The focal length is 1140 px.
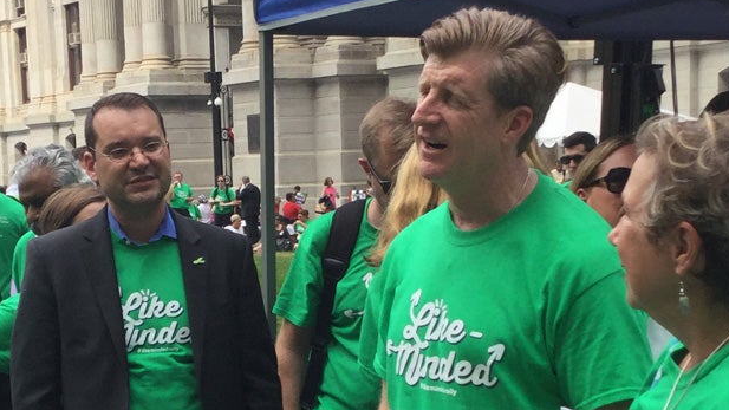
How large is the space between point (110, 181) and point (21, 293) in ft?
1.54

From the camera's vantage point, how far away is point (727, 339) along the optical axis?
81.8 inches

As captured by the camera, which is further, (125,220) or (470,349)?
(125,220)

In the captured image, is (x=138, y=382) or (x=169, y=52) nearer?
(x=138, y=382)

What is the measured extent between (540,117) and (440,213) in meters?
0.38

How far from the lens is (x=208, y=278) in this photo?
3716 mm

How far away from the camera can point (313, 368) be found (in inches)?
175

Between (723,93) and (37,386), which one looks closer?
(37,386)

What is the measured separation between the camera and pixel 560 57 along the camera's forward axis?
294cm

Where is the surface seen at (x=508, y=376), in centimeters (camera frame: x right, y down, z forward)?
(34, 41, 276)

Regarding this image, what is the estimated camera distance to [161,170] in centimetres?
375

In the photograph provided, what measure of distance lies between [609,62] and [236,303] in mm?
3379

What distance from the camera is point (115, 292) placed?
3596 mm

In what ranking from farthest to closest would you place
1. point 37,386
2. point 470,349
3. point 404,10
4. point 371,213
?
1. point 404,10
2. point 371,213
3. point 37,386
4. point 470,349

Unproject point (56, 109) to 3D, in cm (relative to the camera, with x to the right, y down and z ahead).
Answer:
(-1465, -454, 5304)

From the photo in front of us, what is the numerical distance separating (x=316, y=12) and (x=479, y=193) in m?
2.38

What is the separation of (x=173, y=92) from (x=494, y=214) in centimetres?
4092

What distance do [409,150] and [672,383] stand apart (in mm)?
2125

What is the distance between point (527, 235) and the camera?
2.81 metres

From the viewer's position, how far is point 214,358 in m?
3.64

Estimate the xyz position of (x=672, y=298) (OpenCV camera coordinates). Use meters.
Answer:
(0.55, 0.17, 2.11)

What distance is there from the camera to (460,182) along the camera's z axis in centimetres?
289

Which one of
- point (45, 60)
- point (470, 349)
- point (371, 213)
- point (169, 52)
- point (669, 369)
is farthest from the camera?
point (45, 60)
